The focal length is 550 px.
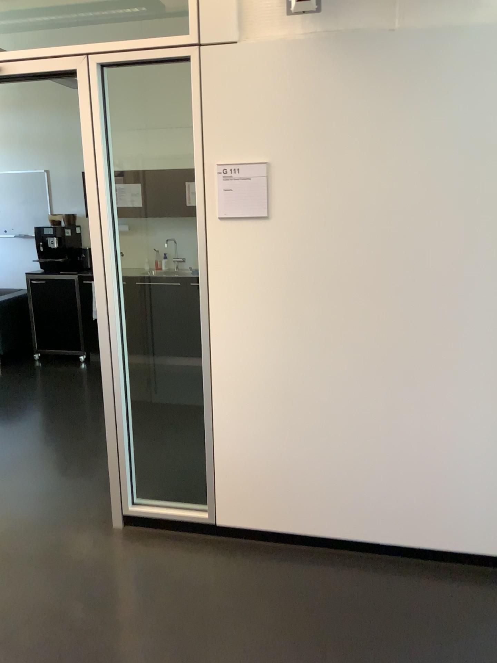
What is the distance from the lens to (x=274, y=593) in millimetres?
2230

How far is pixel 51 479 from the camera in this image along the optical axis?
317 centimetres

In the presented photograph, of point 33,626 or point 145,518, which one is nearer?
point 33,626

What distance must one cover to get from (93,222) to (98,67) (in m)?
0.63

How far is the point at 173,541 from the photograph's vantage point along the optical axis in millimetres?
2574

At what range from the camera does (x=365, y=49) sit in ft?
6.69

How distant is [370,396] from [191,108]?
139cm

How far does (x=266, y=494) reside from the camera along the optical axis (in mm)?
2533

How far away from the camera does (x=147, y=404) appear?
14.4 feet

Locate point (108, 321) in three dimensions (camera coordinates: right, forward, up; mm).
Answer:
(-625, 2492, 14)

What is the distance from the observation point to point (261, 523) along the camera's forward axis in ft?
8.43

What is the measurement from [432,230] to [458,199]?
144 mm

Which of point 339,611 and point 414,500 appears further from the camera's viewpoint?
point 414,500

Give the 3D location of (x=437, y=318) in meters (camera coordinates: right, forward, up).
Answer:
(0.75, 2.19, 0.02)

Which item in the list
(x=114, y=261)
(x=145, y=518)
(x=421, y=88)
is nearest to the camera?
(x=421, y=88)

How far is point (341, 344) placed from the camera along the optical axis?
2.30m

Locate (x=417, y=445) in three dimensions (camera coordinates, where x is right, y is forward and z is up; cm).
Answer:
(71, 233, -51)

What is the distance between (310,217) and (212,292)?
52 centimetres

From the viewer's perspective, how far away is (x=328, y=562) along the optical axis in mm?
2416

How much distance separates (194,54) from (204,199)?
555 millimetres

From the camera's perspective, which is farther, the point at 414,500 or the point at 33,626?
the point at 414,500

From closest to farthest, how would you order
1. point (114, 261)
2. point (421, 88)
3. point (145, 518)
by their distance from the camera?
point (421, 88) → point (114, 261) → point (145, 518)

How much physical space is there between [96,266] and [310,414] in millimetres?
1143
